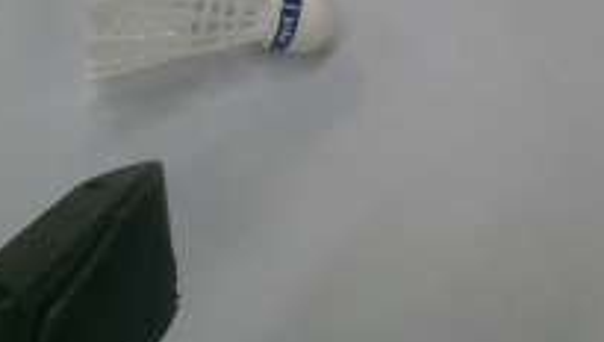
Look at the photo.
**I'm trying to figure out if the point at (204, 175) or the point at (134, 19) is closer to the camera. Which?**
The point at (134, 19)

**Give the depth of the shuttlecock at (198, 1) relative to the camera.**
19.3 cm

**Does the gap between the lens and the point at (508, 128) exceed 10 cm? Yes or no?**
Yes

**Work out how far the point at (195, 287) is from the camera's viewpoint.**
20.4 cm

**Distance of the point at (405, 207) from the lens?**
21.8 cm

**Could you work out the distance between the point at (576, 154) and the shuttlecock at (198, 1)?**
14.5 cm

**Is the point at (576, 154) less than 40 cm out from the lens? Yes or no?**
Yes

